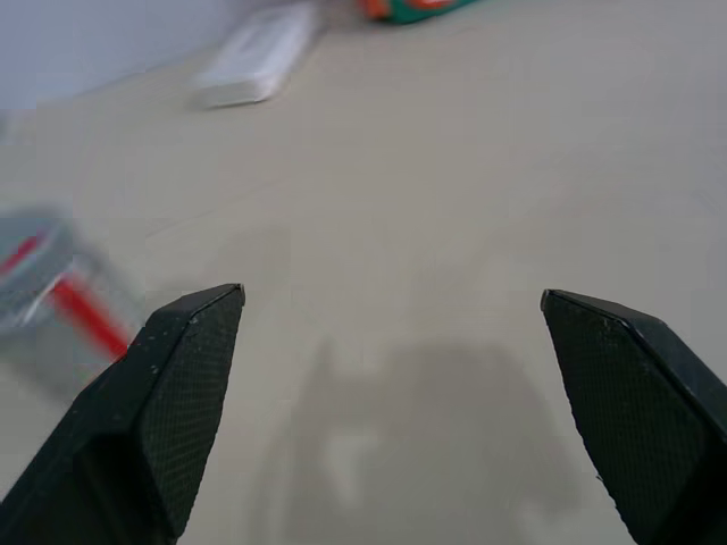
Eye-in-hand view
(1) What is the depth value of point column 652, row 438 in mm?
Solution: 66 millimeters.
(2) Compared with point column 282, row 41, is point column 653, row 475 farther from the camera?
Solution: No.
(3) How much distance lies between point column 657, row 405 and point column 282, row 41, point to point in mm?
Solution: 498 millimeters.
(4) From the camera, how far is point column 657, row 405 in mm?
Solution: 65 millimeters.
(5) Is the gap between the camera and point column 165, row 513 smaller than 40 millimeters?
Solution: No.
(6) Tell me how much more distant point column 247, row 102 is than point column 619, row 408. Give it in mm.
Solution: 371 millimeters.
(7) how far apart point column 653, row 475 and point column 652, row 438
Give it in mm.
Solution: 5 millimeters.
